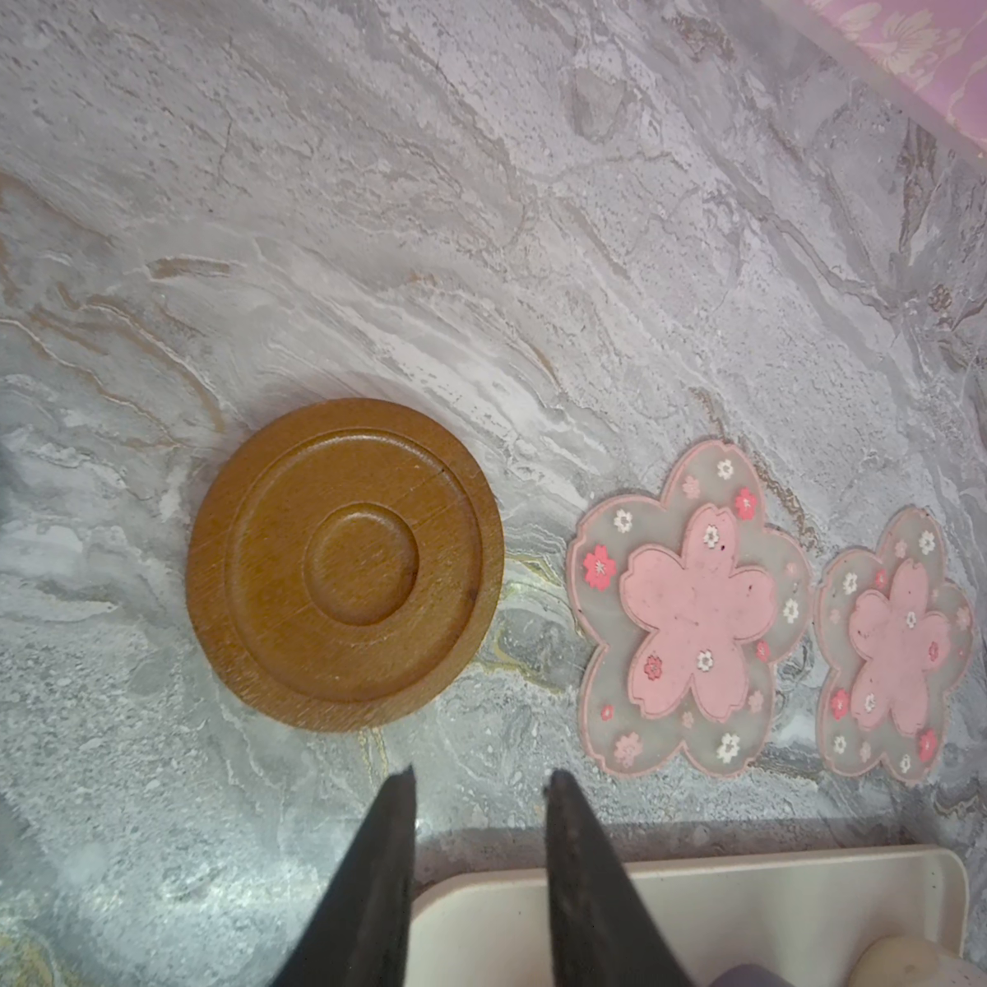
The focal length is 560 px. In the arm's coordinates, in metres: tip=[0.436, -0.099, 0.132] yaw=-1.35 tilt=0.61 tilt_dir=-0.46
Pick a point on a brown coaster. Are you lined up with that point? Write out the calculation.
Brown coaster: at (348, 536)
Spot straight below the gripper: (346, 639)
Error right in the picture ≈ 0.000 m
Error up in the picture ≈ 0.034 m
Picture right, in the arm's axes = (cos(yaw), sin(yaw)) = (cos(-1.35), sin(-1.35)) = (0.219, -0.976)
Picture up, in the arm's axes = (-sin(yaw), cos(yaw)) = (0.976, 0.219)
Move = error right × picture right + error up × picture up = 0.000 × (0.219, -0.976) + 0.034 × (0.976, 0.219) = (0.033, 0.007) m
New position = tip + move = (0.436, -0.099) + (0.033, 0.007) = (0.469, -0.092) m
Length of the move = √(0.033² + 0.007²) = 0.034 m
Lined up (within 0.02 m)? 0.034 ≥ 0.02, so no
